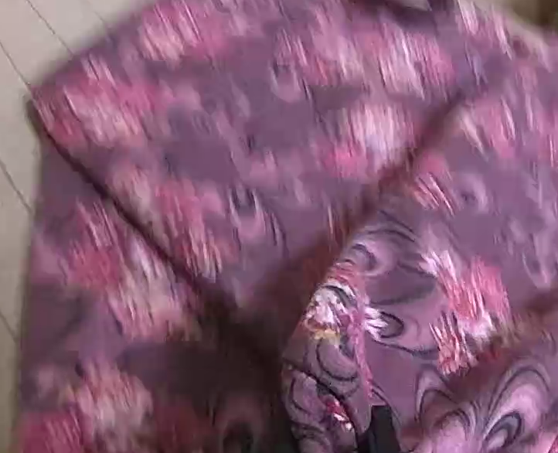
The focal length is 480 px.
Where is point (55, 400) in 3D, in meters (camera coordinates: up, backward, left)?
(-0.056, -0.142, 0.078)

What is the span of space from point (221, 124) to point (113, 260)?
0.279 feet

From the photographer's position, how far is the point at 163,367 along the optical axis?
0.517ft

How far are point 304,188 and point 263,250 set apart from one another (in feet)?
0.13

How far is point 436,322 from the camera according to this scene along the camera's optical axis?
0.548 feet

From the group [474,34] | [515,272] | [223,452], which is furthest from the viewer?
[474,34]

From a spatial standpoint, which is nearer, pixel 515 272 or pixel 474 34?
pixel 515 272

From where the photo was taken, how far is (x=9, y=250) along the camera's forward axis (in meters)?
0.18

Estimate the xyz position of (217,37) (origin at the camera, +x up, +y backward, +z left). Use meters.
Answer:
(0.109, -0.259, 0.037)

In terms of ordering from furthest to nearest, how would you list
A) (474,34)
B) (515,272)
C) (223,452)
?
1. (474,34)
2. (515,272)
3. (223,452)

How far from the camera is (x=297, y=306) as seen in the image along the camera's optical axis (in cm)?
17.5

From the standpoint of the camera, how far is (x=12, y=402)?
145 mm

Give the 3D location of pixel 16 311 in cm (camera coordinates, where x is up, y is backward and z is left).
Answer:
(-2.9, -16.3, 10.3)

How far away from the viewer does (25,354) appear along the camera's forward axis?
15.2cm

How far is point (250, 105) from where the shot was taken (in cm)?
23.6

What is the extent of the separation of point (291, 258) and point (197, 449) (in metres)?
0.08

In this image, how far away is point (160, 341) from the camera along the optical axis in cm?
16.3

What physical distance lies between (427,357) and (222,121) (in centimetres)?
14.1

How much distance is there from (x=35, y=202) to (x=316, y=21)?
0.21 m

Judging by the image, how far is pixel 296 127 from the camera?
236mm

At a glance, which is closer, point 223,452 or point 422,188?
point 223,452

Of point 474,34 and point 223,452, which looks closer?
point 223,452

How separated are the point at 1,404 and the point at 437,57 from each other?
0.32 m
